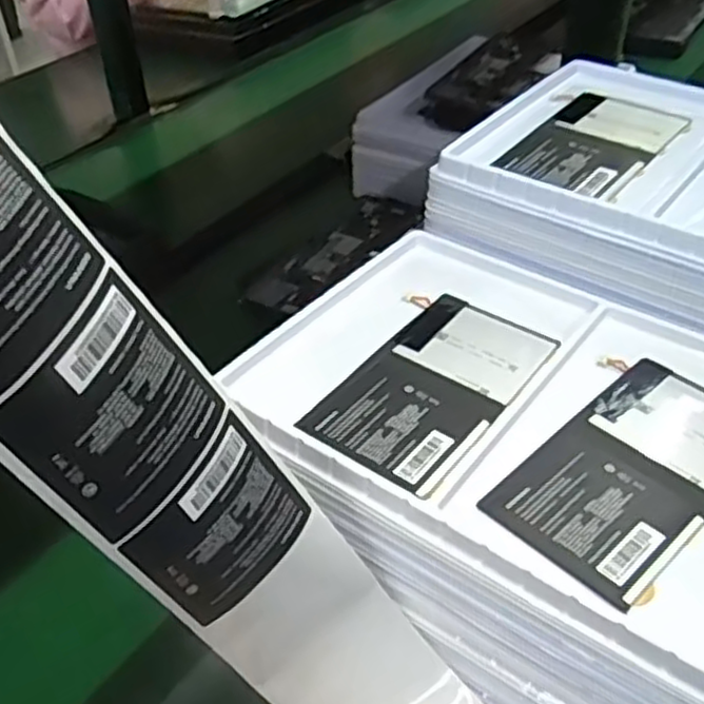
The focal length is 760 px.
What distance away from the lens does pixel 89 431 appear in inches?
10.75

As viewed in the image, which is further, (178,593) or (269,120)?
(269,120)

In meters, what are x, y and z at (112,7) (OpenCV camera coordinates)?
(-0.328, -0.465, 1.074)

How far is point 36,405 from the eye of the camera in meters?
0.257

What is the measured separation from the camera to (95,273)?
277 mm

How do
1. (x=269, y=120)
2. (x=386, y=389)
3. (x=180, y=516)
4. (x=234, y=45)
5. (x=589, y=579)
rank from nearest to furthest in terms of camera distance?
(x=180, y=516)
(x=589, y=579)
(x=386, y=389)
(x=234, y=45)
(x=269, y=120)

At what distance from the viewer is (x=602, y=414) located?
46.9 centimetres

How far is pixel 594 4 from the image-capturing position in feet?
2.415

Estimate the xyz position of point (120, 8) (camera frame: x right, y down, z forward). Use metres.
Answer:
(-0.318, -0.466, 1.080)

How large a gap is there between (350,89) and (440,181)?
1.516 metres

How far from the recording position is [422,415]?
45.7 cm

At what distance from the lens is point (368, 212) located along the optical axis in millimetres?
905

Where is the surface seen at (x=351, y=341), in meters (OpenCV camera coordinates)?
(-0.001, -0.006, 0.511)

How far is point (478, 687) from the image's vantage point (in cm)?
43.9

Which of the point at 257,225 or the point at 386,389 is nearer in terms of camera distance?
the point at 386,389

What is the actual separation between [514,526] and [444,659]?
109mm

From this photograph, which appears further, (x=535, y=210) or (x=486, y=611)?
(x=535, y=210)

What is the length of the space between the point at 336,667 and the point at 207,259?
0.660m

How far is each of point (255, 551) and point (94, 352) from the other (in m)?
0.130

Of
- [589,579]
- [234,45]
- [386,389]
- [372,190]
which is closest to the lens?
[589,579]

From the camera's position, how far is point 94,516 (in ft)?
0.936

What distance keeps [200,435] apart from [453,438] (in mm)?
178

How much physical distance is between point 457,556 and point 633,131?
0.394 meters
